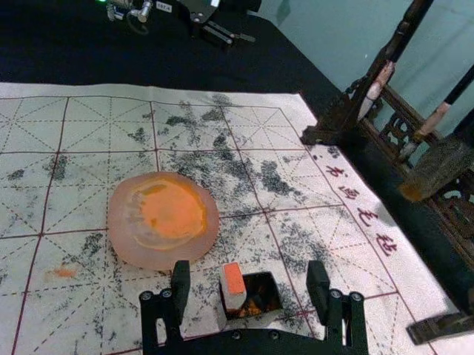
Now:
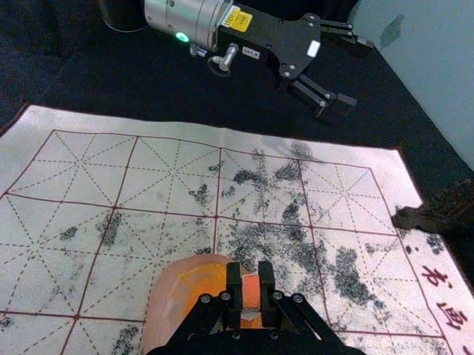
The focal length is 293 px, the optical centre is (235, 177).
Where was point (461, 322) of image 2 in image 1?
[355, 195]
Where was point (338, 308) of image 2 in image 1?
[267, 198]
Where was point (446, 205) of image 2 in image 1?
[334, 117]
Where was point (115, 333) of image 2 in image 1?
[82, 240]
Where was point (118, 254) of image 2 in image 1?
[71, 184]
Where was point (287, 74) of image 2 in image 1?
[197, 20]
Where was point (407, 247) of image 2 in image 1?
[314, 156]
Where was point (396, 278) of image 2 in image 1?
[308, 175]
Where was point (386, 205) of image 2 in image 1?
[295, 131]
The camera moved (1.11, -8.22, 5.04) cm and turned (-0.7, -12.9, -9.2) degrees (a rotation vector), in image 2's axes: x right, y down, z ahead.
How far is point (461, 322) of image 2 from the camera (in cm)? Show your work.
Same point in image 1: (355, 195)
Lens distortion: small
With the camera's turn undone = (355, 195) rotated by (0.7, 12.9, 9.2) degrees = (436, 221)
Shift in y = 221 - 322 = -101 px
Pixels from centre = 221 - 177 = 44 px
Depth = (focal length * move down - pixels from centre * move ahead) / shift = (293 * (-8.22) - 44 * 5.04) / (-101) = (-2408.46 - 221.76) / (-101) = -2630.22 / (-101) = 26.0 cm
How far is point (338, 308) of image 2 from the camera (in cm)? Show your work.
Same point in image 1: (267, 198)
Lens distortion: small
With the camera's turn undone = (267, 198) rotated by (0.7, 12.9, 9.2) degrees = (333, 206)
Shift in y = 206 - 308 = -102 px
Pixels from centre = 206 - 177 = 29 px
Depth = (focal length * move down - pixels from centre * move ahead) / shift = (293 * (-8.22) - 29 * 5.04) / (-102) = (-2408.46 - 146.16) / (-102) = -2554.62 / (-102) = 25.0 cm
